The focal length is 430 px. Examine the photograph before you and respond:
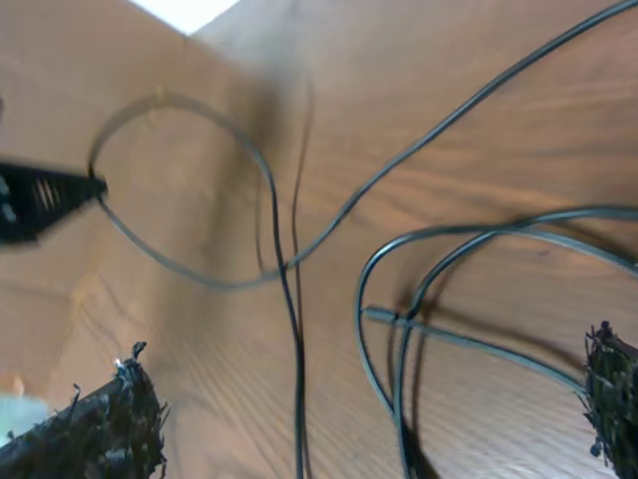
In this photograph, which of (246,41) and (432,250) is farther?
(246,41)

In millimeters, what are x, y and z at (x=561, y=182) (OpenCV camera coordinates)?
(115, -27, 195)

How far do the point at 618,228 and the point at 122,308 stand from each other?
0.664m

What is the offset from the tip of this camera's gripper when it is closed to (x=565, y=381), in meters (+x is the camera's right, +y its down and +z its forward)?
(0.093, 0.024, 0.073)

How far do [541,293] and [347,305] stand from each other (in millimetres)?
130

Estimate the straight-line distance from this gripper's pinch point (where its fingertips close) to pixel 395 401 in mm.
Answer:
147

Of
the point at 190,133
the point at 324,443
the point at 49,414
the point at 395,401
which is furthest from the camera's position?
the point at 49,414

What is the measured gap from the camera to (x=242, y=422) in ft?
1.114

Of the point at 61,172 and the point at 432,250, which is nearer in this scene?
the point at 432,250

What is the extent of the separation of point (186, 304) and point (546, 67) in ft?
1.361

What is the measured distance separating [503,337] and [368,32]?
28.8 centimetres

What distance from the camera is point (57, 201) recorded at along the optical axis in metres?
0.348

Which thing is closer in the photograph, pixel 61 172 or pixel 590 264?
pixel 590 264

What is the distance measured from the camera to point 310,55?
0.443 meters

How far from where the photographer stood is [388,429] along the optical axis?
0.756ft

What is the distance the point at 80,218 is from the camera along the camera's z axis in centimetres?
91.2

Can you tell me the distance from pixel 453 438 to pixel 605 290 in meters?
0.097

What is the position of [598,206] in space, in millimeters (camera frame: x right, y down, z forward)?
(122, -14, 178)

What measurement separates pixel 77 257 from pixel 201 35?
1.668 feet

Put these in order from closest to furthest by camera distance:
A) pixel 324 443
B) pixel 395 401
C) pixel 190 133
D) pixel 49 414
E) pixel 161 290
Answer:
pixel 395 401 → pixel 324 443 → pixel 161 290 → pixel 190 133 → pixel 49 414

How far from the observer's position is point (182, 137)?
703 mm

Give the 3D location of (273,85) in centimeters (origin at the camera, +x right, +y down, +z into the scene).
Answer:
(-5.1, -17.5, 49.5)

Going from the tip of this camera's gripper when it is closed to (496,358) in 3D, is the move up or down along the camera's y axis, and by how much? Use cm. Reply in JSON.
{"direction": "down", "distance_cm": 2.1}

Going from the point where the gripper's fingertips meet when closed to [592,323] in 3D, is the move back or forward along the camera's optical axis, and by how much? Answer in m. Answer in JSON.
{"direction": "forward", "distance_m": 0.072}

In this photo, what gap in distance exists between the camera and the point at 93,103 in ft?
2.902

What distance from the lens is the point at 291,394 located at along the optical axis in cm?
30.3

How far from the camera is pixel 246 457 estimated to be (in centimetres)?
32.2
